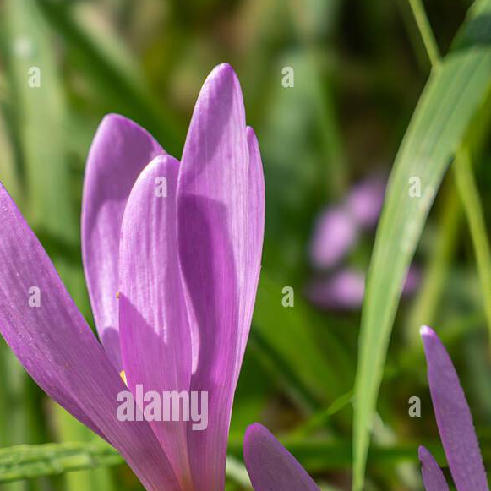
Would the pointed petal at (220, 254) go between two walls 0.9 inches apart?
Answer: yes
Quick question, how long is the pointed petal at (220, 254), in inches? No need to be exact. Digits only.
Answer: 2
Range to the pointed petal at (220, 254), in inches? No need to be exact. Digits only.
Answer: 9
